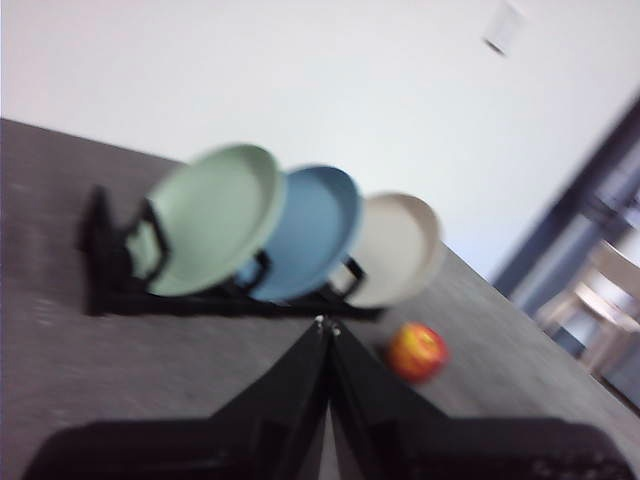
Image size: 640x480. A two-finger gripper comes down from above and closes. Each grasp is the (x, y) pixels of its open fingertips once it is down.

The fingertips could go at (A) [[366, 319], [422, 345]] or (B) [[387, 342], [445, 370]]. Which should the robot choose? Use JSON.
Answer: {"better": "B", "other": "finger_hits_object"}

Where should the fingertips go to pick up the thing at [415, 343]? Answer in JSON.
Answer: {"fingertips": [[386, 333], [444, 377]]}

